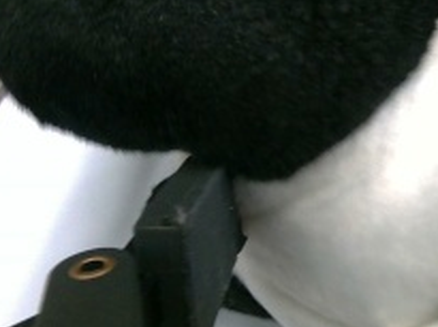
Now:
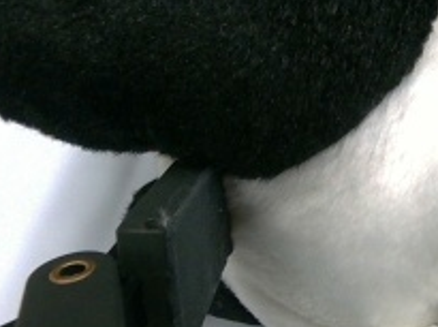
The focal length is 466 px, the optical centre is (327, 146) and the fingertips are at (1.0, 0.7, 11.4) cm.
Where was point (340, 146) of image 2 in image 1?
[352, 141]
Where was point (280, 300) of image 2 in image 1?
[292, 294]
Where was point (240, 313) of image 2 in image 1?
[253, 307]
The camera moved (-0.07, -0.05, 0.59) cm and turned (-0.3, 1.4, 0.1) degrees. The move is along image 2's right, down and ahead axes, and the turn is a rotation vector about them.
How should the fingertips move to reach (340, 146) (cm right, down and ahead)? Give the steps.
Same point in image 1: (352, 141)
Lens distortion: small
Corrected for the turn = (352, 141) rotated by (0.3, -1.4, -0.1) degrees = (341, 139)
Disparity in y = 139 - 146 = -7 px, too small to triangulate
Depth: about 9.7 cm
Right of the camera = (x - centre x) * depth / focal length = (340 - 327) * 9.7 / 466 = 0.3 cm
Down from the camera = (y - centre y) * depth / focal length = (146 - 146) * 9.7 / 466 = 0.0 cm
Offset = (right, down, depth) - fingertips = (0.3, 0.0, 9.7) - (1.0, 0.7, 11.4) = (-0.7, -0.7, -1.7) cm
Between the fingers? maybe
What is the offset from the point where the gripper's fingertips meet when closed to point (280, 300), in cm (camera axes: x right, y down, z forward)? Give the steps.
Same point in image 1: (292, 294)
Lens distortion: small, but the shift is too small to rely on once the turn is undone
Depth: about 10.0 cm
Right of the camera = (x - centre x) * depth / focal length = (280 - 327) * 10.0 / 466 = -1.0 cm
Down from the camera = (y - centre y) * depth / focal length = (300 - 146) * 10.0 / 466 = 3.3 cm
Offset = (right, down, depth) - fingertips = (-1.0, 3.3, 10.0) - (1.0, 0.7, 11.4) = (-2.0, 2.6, -1.4) cm
Between the fingers? no
